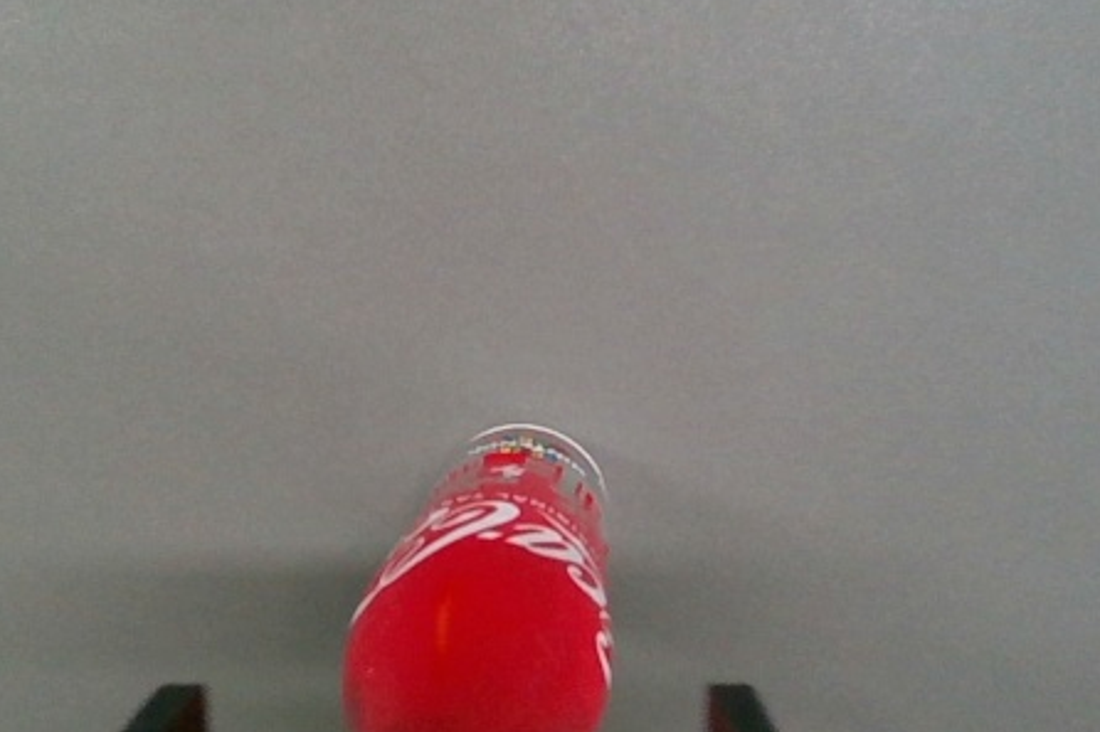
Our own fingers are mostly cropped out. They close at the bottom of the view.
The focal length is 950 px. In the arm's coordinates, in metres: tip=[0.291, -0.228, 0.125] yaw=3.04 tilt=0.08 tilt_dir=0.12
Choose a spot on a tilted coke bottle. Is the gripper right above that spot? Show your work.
Tilted coke bottle: at (474, 718)
Where the gripper would land: (444, 712)
Offset right in the picture: about 0.006 m
Offset up in the picture: about 0.006 m
Picture right, in the arm's axes = (cos(yaw), sin(yaw)) = (cos(3.04), sin(3.04)) = (-0.995, 0.101)
Picture up, in the arm's axes = (-sin(yaw), cos(yaw)) = (-0.101, -0.995)
Move = offset right * picture right + offset up * picture up = 0.006 * (-0.995, 0.101) + 0.006 * (-0.101, -0.995) = (-0.007, -0.005) m
Goal = tip + move = (0.291, -0.228) + (-0.007, -0.005) = (0.284, -0.233) m
Length of the move = sqrt((-0.007)^2 + (-0.005)^2) = 0.009 m
Lined up (within 0.02 m)? 0.009 < 0.02, so yes
